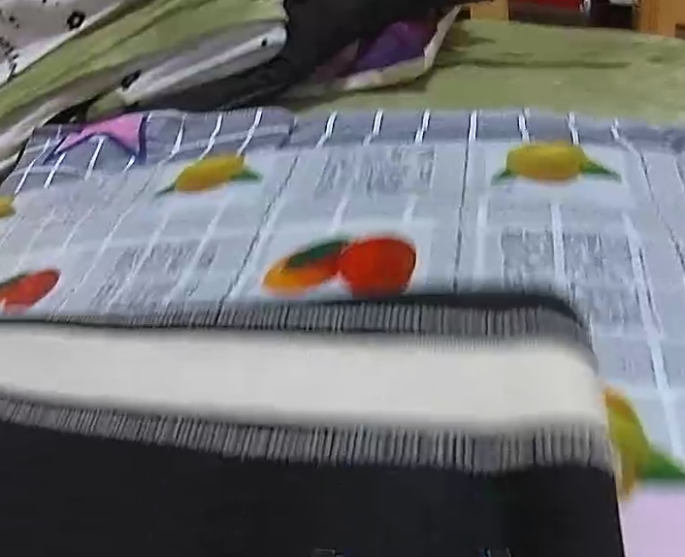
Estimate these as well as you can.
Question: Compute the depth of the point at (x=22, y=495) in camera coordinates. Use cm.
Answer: From where the picture was taken, the point at (x=22, y=495) is about 16.2 cm away.

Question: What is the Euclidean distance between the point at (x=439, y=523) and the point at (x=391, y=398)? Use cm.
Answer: Measured point to point, the point at (x=439, y=523) and the point at (x=391, y=398) are 3.7 cm apart.

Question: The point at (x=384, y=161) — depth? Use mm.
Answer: The distance from the camera to the point at (x=384, y=161) is 423 mm.

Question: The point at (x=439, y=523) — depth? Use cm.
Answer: The range from the camera to the point at (x=439, y=523) is 12.3 cm.

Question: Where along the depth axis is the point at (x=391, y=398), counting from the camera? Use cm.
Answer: Looking through the camera, the point at (x=391, y=398) is about 15.1 cm away.

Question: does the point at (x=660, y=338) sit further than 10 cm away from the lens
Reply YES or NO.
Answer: YES.

